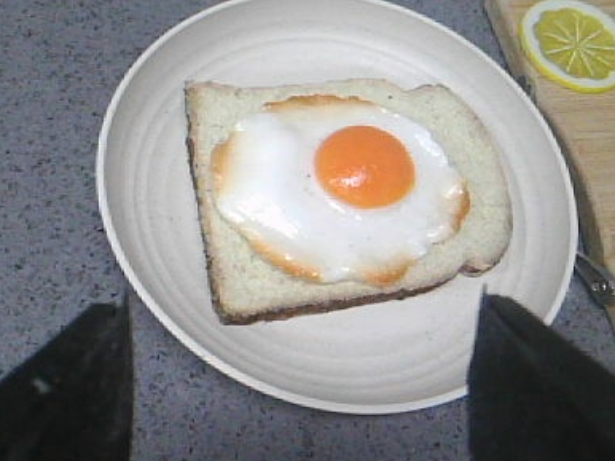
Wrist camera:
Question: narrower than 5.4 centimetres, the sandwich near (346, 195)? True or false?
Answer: False

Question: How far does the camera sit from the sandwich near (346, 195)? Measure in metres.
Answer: Roughly 0.313 metres

